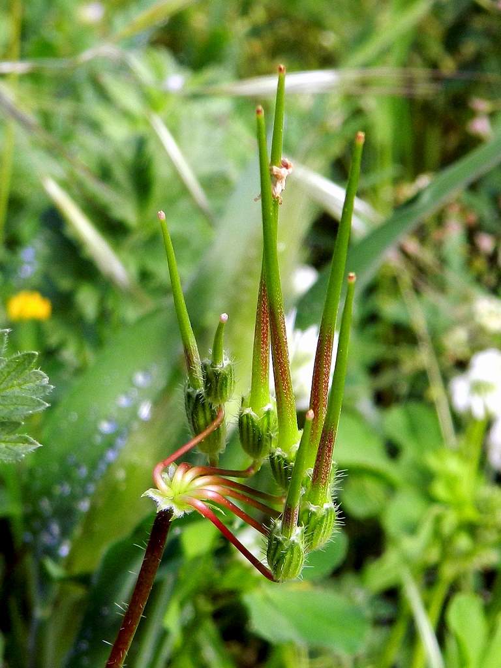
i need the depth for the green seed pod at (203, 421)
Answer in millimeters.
Roughly 113 millimetres
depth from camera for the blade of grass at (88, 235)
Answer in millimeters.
Roughly 222 millimetres
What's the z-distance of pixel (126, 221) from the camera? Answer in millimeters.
Roughly 240 millimetres
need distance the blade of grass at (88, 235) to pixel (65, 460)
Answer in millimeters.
Roughly 60 millimetres
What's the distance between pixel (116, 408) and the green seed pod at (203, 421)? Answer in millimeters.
Roughly 68 millimetres
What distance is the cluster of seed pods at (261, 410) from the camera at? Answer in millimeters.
Roughly 111 millimetres
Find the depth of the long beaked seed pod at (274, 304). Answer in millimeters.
Roughly 106 millimetres
